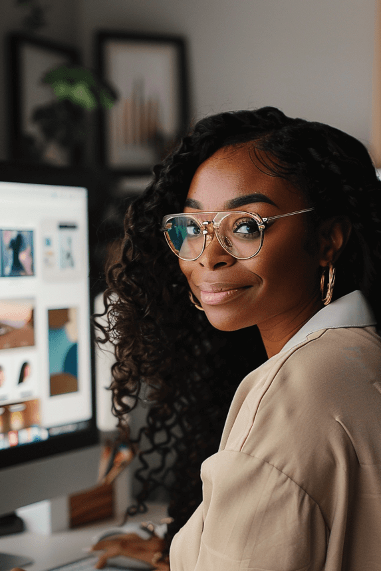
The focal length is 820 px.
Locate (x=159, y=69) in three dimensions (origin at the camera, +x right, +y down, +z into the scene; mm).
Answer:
(-99, -704, 2715)

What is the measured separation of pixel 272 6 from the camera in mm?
2613

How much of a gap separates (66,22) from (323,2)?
2.86 feet

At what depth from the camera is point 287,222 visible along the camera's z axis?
991 millimetres

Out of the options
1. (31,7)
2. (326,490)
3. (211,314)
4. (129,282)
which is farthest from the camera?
(31,7)

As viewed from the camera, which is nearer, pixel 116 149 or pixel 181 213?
pixel 181 213

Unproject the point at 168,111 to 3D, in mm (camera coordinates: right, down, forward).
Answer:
(-71, -569, 2712)

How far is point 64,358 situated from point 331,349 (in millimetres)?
549

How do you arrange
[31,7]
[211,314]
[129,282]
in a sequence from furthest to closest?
[31,7] > [129,282] > [211,314]

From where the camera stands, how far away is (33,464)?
1229mm

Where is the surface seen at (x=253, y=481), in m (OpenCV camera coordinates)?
(0.06, 0.19, 0.77)

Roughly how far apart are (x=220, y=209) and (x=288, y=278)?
0.12 meters

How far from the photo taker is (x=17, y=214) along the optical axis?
121 centimetres

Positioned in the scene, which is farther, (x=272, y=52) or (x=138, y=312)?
(x=272, y=52)

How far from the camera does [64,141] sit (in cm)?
250

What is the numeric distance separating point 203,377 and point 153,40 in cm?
170

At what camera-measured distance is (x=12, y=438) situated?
47.3 inches

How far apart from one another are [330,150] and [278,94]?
164 centimetres

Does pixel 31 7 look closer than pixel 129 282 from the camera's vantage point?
No

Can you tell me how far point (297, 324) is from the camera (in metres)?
1.06

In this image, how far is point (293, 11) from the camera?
102 inches

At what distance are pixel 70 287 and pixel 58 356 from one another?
112mm

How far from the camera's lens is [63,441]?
1293 millimetres
